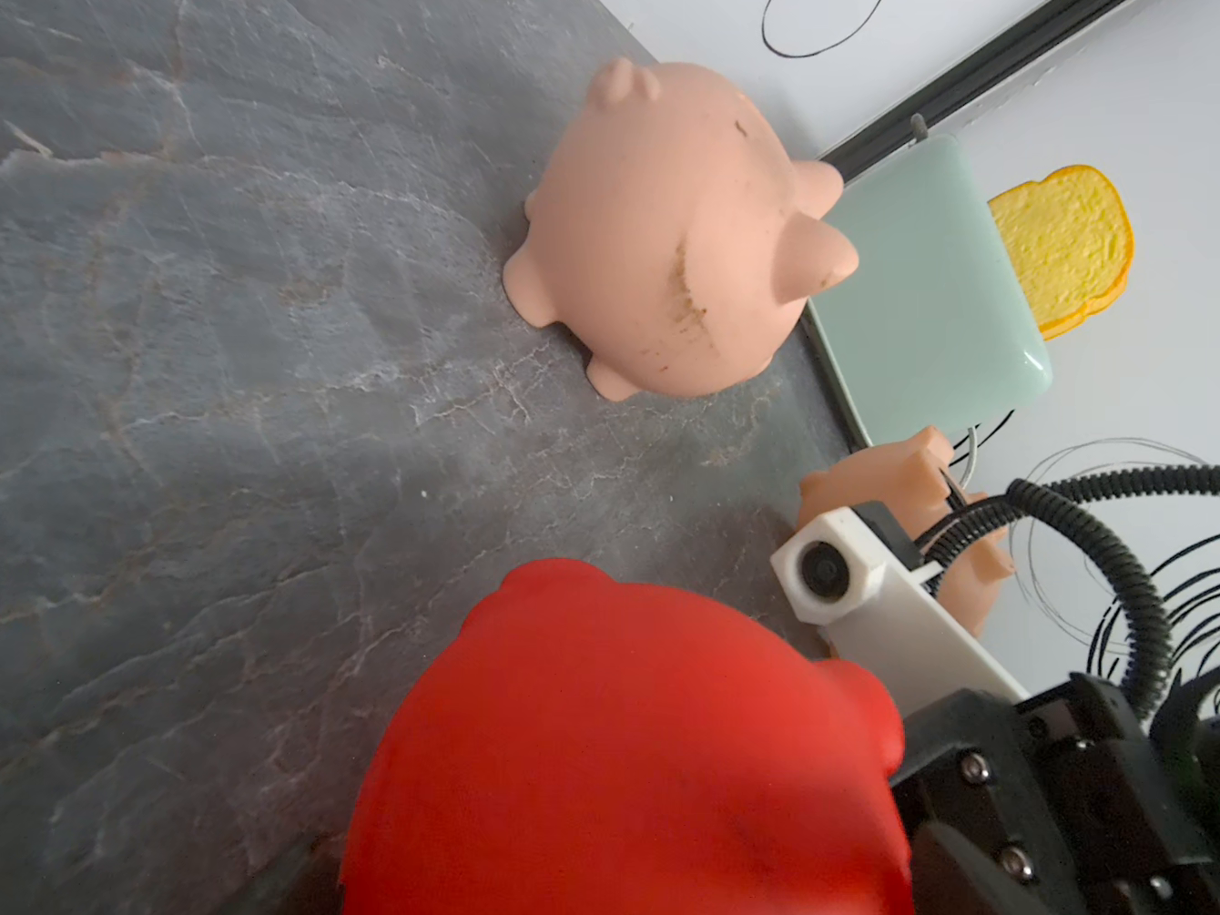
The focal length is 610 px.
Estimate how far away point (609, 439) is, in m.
0.263
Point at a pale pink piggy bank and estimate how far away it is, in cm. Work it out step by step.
Location: (676, 256)
Edge pixels: (556, 149), (785, 337)
Size in the image = sqrt((785 - 556)^2 + (337 - 149)^2) = 296 px
Actual size ≈ 10.5 cm
Distance from the camera = focal length * actual size / size in the image = 610 * 10.5 / 296 = 21.6 cm
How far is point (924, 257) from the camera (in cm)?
49.6
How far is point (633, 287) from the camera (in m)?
0.212
